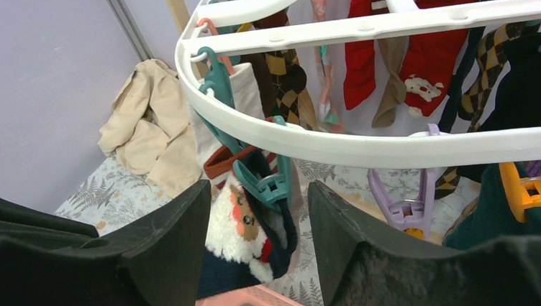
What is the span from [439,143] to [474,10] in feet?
0.48

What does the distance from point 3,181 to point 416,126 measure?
909mm

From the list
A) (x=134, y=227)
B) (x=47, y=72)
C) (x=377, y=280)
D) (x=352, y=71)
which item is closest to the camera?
(x=377, y=280)

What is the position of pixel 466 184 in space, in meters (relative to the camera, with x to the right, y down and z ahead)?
(0.380, 0.062, 0.613)

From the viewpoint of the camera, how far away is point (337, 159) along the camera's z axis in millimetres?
140

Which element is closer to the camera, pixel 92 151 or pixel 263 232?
pixel 263 232

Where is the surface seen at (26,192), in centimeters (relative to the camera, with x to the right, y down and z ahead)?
(-58.7, 9.4, 72.1)

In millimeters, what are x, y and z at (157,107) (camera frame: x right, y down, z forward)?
(-310, -125, 842)

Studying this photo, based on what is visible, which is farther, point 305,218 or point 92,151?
point 92,151

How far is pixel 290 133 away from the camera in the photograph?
5.64 inches

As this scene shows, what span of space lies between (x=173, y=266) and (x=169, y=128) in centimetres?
76.7

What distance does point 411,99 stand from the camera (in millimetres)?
538

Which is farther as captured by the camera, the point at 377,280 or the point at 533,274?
the point at 377,280

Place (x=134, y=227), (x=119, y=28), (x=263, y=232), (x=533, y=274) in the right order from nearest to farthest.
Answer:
1. (x=533, y=274)
2. (x=134, y=227)
3. (x=263, y=232)
4. (x=119, y=28)

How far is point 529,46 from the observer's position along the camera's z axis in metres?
0.28

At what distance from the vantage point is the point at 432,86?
49.3 centimetres

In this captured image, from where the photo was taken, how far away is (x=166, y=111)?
836 millimetres

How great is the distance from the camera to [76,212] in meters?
0.73

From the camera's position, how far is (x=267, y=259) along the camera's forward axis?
0.18 metres

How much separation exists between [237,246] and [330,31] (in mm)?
159

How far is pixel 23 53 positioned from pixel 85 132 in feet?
0.78

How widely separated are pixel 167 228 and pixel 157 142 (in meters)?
0.76

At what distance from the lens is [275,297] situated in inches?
18.15
